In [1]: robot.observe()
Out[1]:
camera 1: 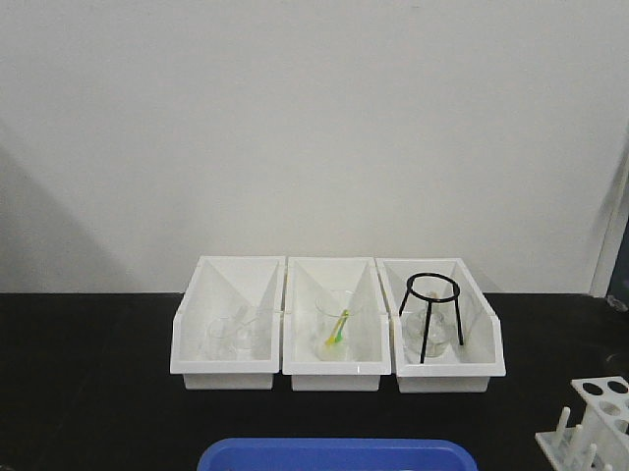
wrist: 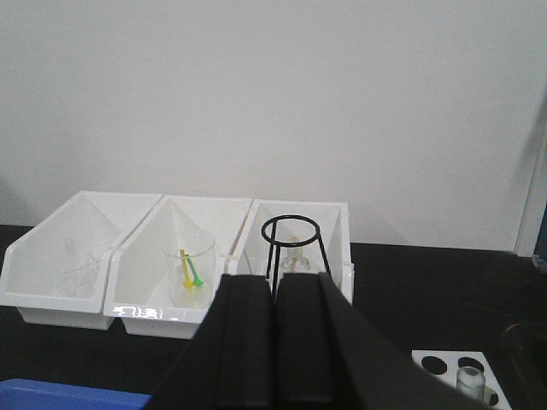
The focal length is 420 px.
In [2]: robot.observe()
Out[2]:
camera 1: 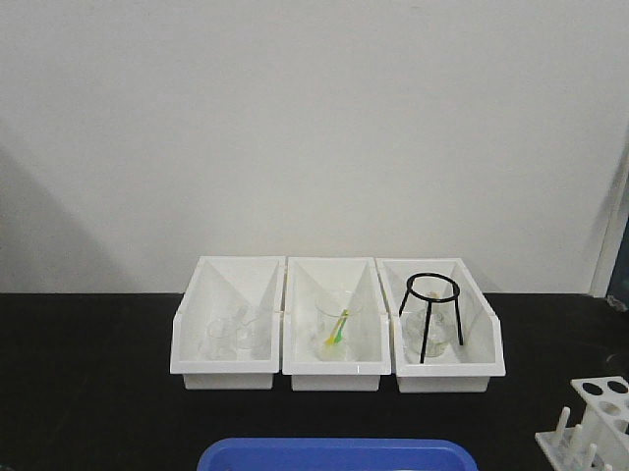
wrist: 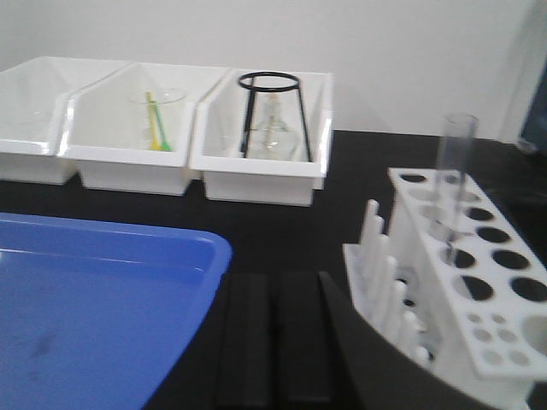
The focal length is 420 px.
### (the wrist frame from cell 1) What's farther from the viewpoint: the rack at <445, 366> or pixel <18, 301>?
pixel <18, 301>

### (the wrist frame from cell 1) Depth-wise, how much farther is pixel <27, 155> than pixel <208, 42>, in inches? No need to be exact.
6 in

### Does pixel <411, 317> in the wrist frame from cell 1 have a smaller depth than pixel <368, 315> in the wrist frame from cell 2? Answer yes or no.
no

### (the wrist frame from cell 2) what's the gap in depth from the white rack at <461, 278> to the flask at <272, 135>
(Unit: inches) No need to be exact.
12 in

